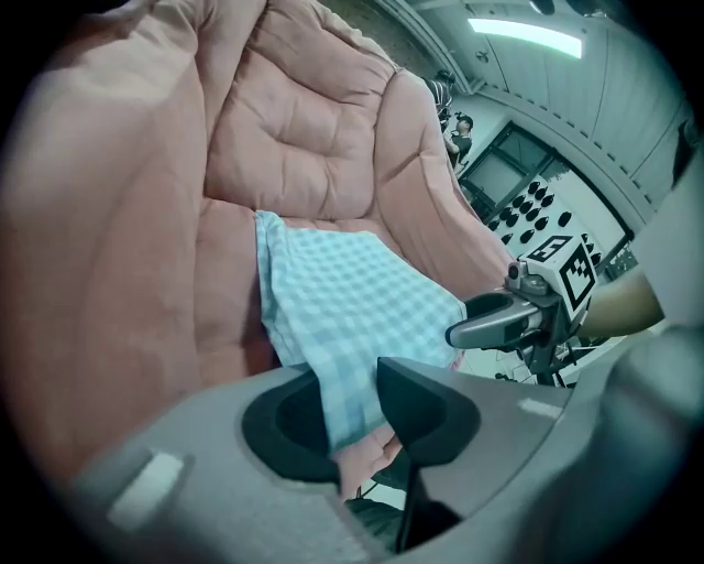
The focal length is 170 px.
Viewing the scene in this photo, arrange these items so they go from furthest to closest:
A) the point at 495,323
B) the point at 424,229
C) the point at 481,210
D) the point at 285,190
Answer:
the point at 481,210, the point at 424,229, the point at 285,190, the point at 495,323

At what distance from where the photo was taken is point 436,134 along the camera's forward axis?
337mm

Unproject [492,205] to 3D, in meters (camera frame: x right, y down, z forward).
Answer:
(2.269, -1.182, 2.169)

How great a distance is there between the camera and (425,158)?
354 millimetres

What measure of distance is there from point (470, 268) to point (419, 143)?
34.2cm

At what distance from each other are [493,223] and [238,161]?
3.278m

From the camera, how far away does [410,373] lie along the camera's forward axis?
7.9 centimetres

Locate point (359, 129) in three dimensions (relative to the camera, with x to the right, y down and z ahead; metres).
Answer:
(0.010, -0.349, 0.318)

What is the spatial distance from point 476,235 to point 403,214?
0.172 m

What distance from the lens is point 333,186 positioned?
0.326 m

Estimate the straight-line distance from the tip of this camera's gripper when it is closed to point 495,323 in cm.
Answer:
13.0

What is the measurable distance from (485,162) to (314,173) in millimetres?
3532

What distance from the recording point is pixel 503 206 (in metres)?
2.040

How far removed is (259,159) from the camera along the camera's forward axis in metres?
0.202

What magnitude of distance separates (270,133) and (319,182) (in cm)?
12.8

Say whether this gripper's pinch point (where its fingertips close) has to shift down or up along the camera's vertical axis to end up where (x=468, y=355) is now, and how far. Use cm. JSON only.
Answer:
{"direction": "down", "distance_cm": 54.9}

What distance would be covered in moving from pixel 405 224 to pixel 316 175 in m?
0.224

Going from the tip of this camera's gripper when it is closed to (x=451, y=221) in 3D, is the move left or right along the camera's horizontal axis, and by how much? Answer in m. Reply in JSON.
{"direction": "right", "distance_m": 0.195}

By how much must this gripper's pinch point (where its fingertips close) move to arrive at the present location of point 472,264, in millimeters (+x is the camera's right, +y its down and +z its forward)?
(227, -77, 183)

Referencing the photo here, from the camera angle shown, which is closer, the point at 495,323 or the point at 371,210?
the point at 495,323

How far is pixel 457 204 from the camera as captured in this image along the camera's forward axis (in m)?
0.324

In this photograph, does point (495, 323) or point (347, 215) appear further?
point (347, 215)

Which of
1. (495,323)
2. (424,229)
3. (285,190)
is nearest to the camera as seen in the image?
(495,323)

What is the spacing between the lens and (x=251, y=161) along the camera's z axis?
7.66 inches

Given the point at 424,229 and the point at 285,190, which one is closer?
the point at 285,190

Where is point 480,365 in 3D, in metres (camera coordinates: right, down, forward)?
(1.025, 0.726, 1.081)

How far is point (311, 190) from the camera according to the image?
296 mm
